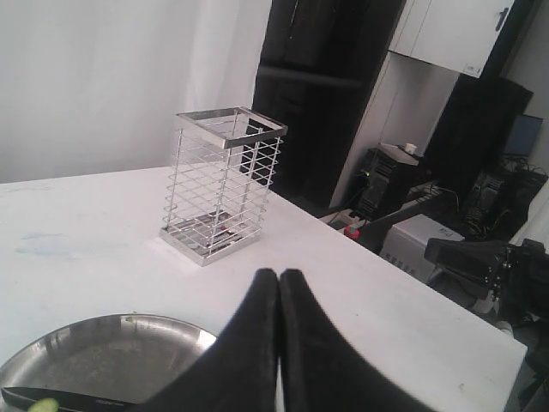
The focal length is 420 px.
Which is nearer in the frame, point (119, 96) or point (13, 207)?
point (13, 207)

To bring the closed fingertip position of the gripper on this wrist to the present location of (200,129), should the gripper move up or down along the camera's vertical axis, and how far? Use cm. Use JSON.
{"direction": "up", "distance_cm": 11.0}

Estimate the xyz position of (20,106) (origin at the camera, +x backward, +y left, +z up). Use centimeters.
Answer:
(-70.4, 41.9, 13.4)

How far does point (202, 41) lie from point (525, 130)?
2.978 metres

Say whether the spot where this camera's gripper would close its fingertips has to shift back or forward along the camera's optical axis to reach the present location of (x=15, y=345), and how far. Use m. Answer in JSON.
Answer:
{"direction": "forward", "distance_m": 0.300}

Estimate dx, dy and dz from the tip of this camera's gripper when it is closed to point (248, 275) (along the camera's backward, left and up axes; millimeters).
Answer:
(-524, 41, -102)

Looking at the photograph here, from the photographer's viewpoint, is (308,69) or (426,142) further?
(426,142)

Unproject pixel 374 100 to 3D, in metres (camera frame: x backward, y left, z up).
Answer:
(-2.511, -0.596, 0.511)

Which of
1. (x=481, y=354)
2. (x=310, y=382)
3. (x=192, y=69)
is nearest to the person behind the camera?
(x=310, y=382)

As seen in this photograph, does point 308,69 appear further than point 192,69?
Yes

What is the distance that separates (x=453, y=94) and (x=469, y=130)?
0.291 metres

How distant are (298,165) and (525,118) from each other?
178.5 centimetres

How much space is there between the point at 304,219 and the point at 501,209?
2.809 meters

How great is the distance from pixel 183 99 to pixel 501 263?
732 millimetres

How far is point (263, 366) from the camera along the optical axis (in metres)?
0.071

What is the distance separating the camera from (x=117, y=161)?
88.0 centimetres

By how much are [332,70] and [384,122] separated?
58.9cm

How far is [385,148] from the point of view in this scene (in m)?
2.780

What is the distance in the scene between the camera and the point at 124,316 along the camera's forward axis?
1.567ft

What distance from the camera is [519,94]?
299.6 cm

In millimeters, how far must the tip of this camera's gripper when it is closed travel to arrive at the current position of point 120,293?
465

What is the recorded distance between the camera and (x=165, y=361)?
451mm

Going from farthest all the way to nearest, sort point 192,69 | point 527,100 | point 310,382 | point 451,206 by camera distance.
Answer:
point 451,206
point 527,100
point 192,69
point 310,382

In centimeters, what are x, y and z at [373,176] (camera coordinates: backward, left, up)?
(-274.7, -64.8, 6.9)

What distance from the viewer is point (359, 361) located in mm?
74

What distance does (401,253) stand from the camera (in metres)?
2.312

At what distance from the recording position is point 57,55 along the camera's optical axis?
2.335 feet
